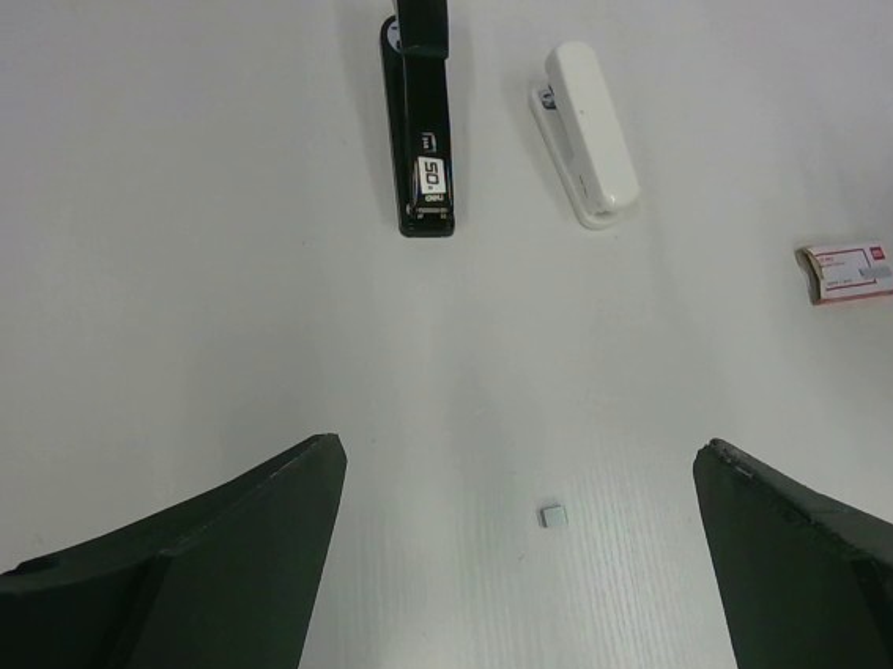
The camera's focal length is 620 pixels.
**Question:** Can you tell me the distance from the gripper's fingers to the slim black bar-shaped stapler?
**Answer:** Estimated at 0.27 m.

